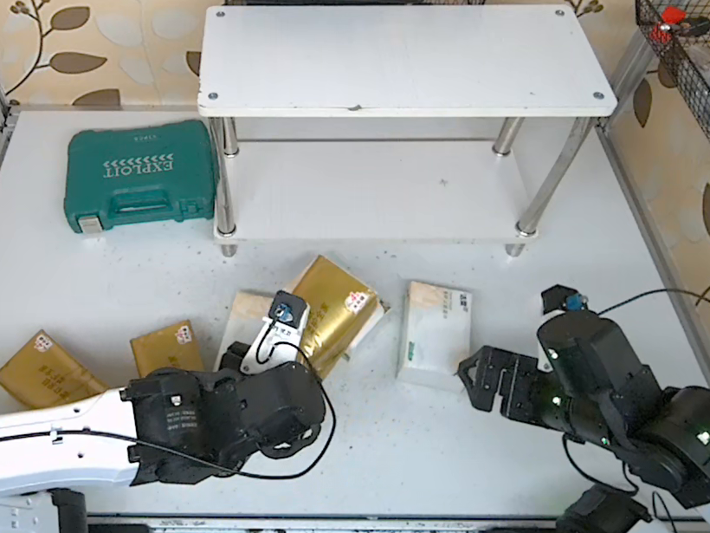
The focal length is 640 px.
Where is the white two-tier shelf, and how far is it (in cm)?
(528, 69), 79.3 cm
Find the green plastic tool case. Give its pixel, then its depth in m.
(151, 174), 1.069 m
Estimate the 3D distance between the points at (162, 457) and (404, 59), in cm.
54.8
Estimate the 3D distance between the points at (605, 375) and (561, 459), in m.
0.142
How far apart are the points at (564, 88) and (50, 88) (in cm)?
91.1
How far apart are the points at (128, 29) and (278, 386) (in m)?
0.775
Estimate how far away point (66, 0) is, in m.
1.088
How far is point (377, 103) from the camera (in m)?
0.756
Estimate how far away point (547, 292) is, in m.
0.697
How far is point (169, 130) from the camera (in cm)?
113.7
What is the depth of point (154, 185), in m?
1.056
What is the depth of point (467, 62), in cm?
80.1
